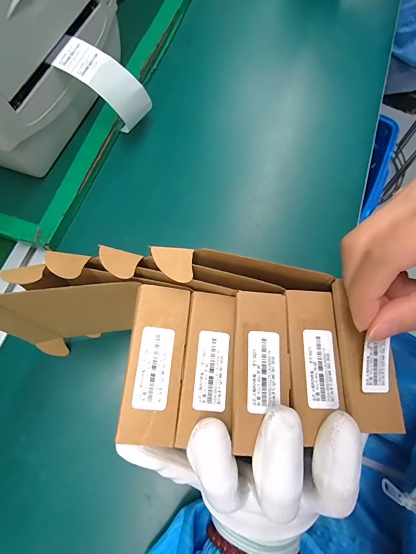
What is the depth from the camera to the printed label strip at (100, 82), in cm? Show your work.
Edge pixels: (59, 41), (143, 118)
Actual size across the view ~ 11.4 cm
Size in the image = sqrt((143 - 59)**2 + (118 - 41)**2) = 114 px
Focal length ~ 310 px
Distance = focal length * actual size / size in the image = 310 * 11.4 / 114 = 31.0 cm
